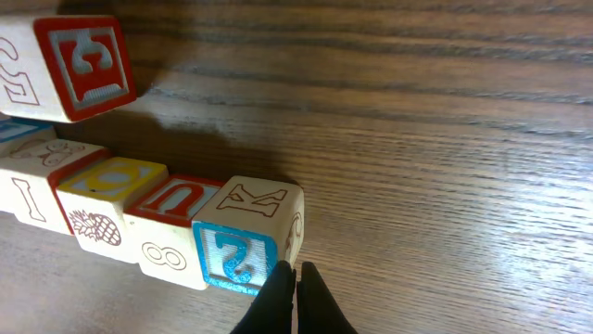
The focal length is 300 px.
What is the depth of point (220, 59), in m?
0.101
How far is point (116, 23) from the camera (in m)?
0.103
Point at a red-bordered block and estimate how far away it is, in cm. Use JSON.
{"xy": [81, 41], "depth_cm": 9.3}
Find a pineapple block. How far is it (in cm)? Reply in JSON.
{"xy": [95, 195], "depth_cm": 10.6}
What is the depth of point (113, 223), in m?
0.107
